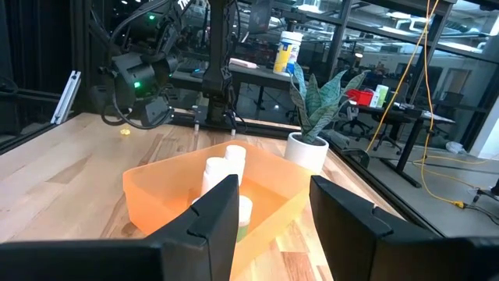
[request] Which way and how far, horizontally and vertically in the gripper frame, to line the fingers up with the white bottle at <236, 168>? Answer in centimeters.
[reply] left by 3.7 centimeters; down by 12.4 centimeters
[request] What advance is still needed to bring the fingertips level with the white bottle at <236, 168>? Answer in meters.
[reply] 0.261 meters
